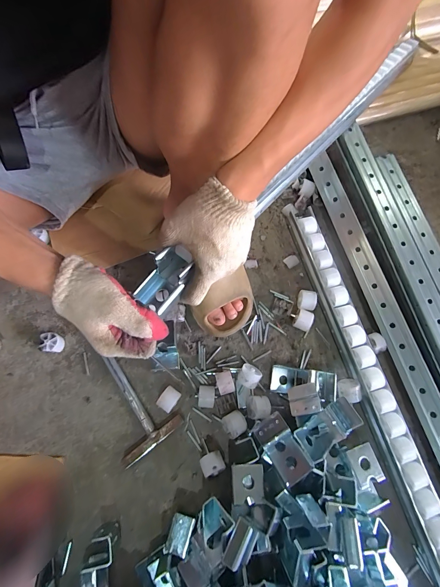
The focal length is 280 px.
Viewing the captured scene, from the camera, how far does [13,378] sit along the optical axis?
46.7cm

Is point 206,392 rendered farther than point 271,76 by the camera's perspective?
Yes

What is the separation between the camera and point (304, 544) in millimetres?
348

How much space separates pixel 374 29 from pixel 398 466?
0.532 meters

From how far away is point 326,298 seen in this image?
50.5 cm

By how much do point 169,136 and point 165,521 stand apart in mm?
512

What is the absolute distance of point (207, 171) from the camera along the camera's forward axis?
0.313 meters

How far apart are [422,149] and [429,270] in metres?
0.343

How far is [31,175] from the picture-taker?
413 millimetres

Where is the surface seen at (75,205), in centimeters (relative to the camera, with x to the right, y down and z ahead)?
(-24.0, -14.7, 47.5)

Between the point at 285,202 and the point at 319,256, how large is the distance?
14.7cm

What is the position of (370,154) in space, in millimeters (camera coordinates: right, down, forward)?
(294, -273, 558)

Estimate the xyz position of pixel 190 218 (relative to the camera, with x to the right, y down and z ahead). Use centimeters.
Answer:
(-3.1, -8.0, 30.1)

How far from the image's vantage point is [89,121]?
375 millimetres

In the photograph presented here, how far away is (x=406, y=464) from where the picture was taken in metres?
0.416

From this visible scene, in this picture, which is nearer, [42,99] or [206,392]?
[42,99]

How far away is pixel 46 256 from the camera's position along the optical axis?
289mm

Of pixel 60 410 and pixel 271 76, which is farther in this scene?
pixel 60 410

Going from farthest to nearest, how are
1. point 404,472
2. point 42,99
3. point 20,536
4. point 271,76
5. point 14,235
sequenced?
point 404,472
point 20,536
point 42,99
point 14,235
point 271,76

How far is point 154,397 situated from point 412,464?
15.92 inches

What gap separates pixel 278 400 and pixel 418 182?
0.571 m

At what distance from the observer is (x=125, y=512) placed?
41.4 centimetres

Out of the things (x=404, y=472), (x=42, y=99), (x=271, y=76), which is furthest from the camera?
(x=404, y=472)
